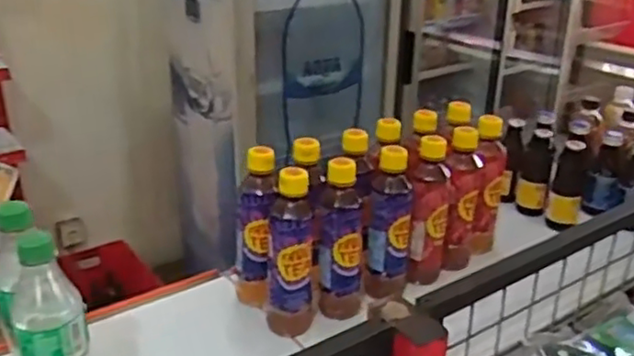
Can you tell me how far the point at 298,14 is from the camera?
1819 millimetres

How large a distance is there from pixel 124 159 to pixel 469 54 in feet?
4.56

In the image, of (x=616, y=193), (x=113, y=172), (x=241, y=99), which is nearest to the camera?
(x=616, y=193)

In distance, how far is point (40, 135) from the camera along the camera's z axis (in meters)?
2.53

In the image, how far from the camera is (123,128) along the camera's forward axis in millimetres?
2563

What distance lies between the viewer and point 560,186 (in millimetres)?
1063

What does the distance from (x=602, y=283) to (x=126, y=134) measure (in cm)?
209.8

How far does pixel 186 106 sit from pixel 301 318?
1.45 metres

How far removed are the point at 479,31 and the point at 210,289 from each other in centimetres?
180.1

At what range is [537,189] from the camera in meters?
1.05

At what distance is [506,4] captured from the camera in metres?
2.30

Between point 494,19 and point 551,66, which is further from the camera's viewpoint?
point 551,66

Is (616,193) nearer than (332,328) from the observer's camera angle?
No

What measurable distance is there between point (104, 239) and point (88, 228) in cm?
7.6

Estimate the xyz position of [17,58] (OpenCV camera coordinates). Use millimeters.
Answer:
(-1097, -440, 2418)

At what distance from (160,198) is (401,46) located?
1174mm

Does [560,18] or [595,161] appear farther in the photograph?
[560,18]

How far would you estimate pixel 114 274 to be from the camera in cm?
234.2

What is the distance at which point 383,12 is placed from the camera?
1.95 meters

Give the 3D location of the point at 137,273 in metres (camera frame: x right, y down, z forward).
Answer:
(-0.647, 0.346, 2.373)

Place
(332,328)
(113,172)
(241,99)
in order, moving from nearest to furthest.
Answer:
(332,328), (241,99), (113,172)

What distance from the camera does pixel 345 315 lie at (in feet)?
2.68

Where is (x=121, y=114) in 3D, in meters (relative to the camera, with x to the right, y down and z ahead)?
(-0.753, -0.246, 2.543)
